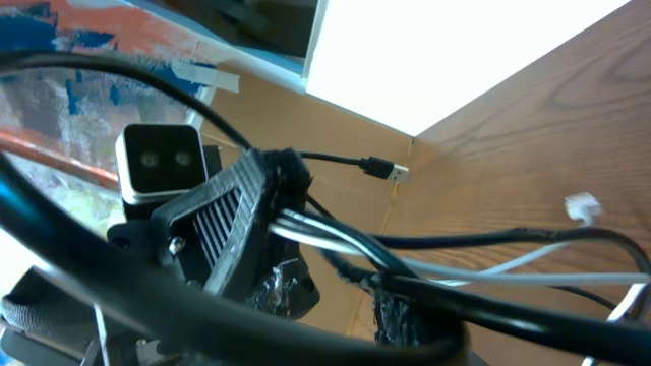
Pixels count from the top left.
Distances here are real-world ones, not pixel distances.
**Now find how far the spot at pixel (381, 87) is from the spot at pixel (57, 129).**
0.849 meters

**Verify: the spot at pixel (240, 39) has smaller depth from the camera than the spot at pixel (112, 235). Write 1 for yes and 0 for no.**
0

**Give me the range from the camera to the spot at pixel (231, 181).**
0.119 meters

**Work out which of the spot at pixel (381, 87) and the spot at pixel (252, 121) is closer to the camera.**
the spot at pixel (381, 87)

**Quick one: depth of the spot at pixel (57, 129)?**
0.860 meters

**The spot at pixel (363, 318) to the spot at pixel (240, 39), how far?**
0.843 meters

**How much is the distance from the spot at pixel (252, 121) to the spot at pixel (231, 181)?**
0.842 meters

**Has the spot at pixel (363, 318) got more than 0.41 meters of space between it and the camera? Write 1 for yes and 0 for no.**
1

